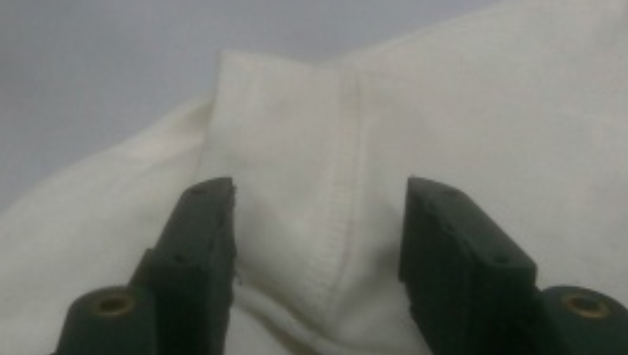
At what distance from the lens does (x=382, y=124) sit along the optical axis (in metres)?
0.13

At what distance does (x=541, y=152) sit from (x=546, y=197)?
0.87 inches

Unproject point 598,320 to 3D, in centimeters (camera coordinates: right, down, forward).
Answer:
(3.5, 1.8, 6.7)

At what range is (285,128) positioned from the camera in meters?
0.12

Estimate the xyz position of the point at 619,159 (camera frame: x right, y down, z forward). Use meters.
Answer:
(0.080, -0.005, 0.142)

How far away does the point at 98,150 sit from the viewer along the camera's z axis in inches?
5.58

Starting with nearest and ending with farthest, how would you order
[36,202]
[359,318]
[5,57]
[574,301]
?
[574,301]
[359,318]
[36,202]
[5,57]

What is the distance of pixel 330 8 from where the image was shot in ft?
0.58

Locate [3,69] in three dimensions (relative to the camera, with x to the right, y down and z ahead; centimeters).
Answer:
(-9.7, -3.4, 15.3)

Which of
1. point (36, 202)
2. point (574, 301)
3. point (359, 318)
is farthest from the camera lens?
point (36, 202)

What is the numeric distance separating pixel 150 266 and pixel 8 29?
13.5cm

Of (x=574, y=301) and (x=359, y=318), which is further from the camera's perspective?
(x=359, y=318)

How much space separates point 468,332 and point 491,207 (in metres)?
0.05

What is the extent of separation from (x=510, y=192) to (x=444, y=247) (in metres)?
0.04

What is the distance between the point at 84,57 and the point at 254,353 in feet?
0.35

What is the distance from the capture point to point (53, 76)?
0.503ft

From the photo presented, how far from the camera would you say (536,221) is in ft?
0.36

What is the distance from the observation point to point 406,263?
0.10 m

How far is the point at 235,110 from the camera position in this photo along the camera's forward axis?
0.400 ft

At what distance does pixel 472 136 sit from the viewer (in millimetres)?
131

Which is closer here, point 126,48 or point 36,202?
point 36,202

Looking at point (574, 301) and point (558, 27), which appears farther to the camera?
point (558, 27)

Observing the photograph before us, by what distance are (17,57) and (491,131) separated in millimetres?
142
